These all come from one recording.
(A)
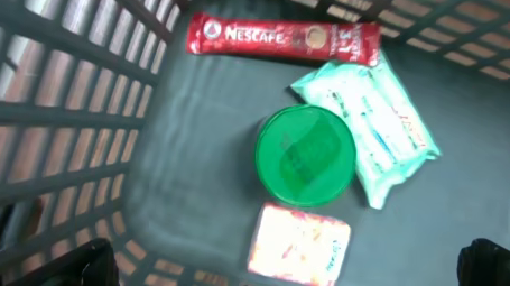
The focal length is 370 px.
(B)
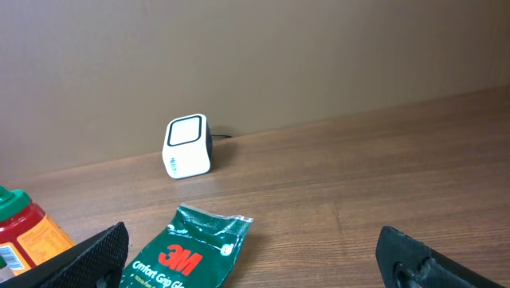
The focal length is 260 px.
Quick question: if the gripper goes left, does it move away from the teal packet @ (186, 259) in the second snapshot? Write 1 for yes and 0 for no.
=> 0
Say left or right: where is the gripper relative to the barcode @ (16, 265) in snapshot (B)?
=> Right.
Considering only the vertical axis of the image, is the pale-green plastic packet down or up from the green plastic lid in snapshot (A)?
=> Up.
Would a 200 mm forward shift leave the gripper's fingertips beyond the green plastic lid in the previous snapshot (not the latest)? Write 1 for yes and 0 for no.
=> 1
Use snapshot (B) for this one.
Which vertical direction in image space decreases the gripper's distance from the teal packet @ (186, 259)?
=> Down.
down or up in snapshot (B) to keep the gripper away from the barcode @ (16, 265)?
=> Up.
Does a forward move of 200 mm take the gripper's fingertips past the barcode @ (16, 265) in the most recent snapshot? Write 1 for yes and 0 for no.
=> 1
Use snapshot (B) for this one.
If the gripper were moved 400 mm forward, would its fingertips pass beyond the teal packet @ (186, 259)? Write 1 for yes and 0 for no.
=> 1
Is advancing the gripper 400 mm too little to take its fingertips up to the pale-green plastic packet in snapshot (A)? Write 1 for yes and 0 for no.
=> 0
